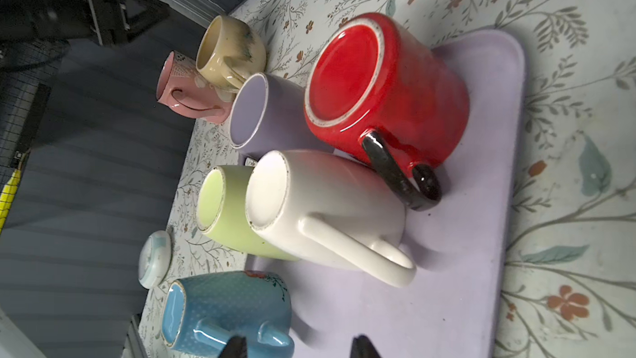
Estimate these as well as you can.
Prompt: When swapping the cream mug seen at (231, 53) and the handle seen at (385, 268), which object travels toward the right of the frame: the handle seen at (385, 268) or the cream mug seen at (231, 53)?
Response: the cream mug

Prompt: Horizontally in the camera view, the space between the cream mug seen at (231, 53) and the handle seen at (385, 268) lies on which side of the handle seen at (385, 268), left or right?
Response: left

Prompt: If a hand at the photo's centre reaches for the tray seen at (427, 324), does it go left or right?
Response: right

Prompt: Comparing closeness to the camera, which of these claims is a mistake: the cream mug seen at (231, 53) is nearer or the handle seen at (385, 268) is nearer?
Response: the cream mug is nearer

